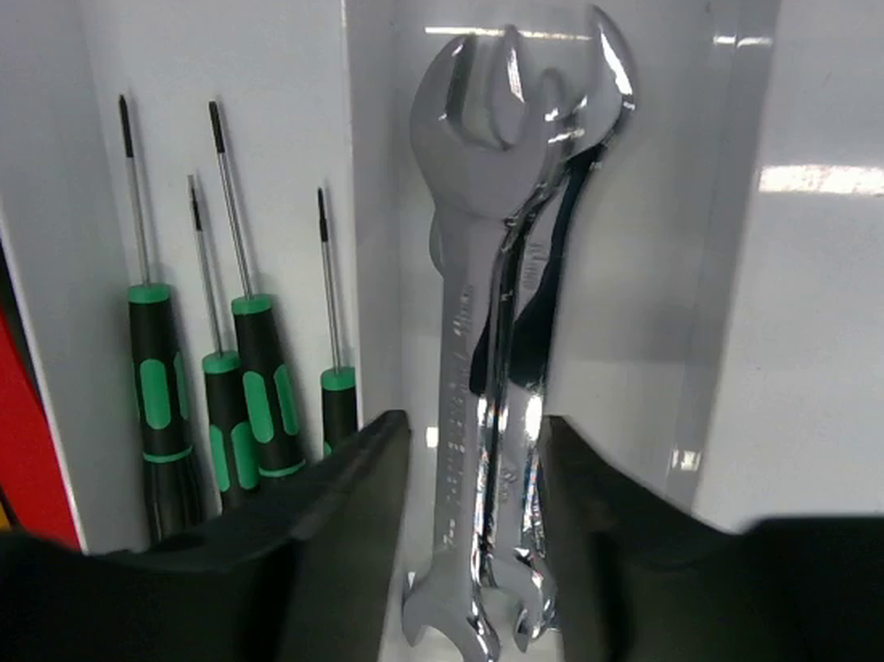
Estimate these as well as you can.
### If you had to nudge the green-and-black screwdriver @ 163,400 out of the gripper's reach, which direction, right or left, in the camera frame would you nudge it?
left

### To decrease the gap between the green-and-black screwdriver @ 163,400 and the silver wrench @ 489,188 by moving only the green-and-black screwdriver @ 163,400, do I sweep it right or left in the image?
right

### In a top-to-bottom list of what's in the photo, would the green-and-black screwdriver @ 163,400 be placed ahead of the silver wrench @ 489,188?
no

### If the picture were flipped upside down, would the silver wrench @ 489,188 be below the green-and-black screwdriver @ 163,400?
yes

